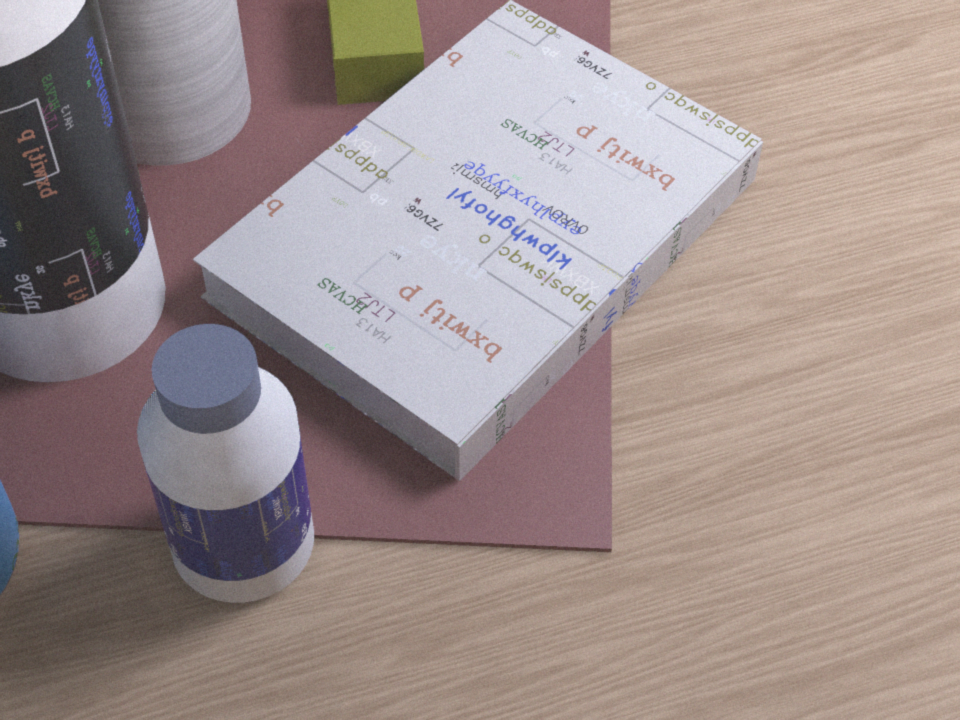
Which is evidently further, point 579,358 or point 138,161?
point 138,161

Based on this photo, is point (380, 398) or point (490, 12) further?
point (490, 12)

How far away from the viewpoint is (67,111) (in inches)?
18.79

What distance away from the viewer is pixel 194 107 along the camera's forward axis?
61.2 centimetres

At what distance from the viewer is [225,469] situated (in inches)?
18.01

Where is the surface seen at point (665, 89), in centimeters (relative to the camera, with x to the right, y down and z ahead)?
(7.4, -10.9, 62.8)

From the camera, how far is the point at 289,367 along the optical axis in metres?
0.572

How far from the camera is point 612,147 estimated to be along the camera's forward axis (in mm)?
609

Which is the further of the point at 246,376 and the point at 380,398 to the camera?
the point at 380,398

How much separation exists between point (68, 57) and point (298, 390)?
154mm

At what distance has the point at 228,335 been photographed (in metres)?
0.456

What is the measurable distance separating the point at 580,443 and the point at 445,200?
0.109 meters

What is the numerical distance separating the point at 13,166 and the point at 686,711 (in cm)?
27.0

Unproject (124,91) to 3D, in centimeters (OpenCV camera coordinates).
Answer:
(-13.6, -10.3, 59.9)

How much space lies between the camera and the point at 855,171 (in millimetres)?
637

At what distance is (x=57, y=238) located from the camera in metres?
0.510

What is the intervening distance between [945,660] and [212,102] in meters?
0.342
